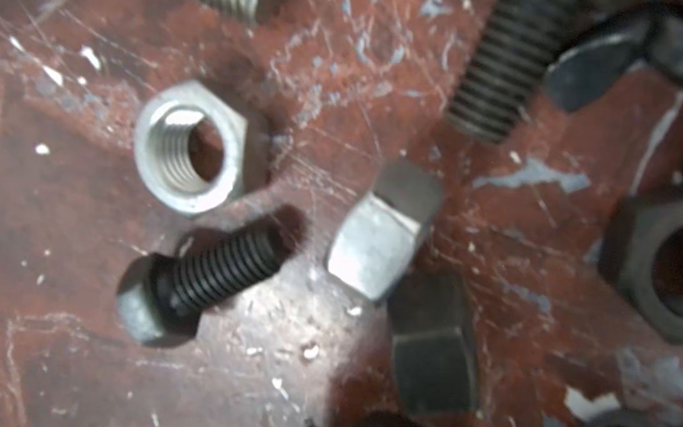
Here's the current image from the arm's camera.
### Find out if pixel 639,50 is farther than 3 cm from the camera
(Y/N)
Y

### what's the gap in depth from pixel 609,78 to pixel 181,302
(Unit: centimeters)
about 2.5 cm

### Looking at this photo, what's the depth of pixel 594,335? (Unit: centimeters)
about 8.3 cm

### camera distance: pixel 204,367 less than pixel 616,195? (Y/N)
N

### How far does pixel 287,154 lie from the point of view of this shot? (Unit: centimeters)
about 9.4 cm

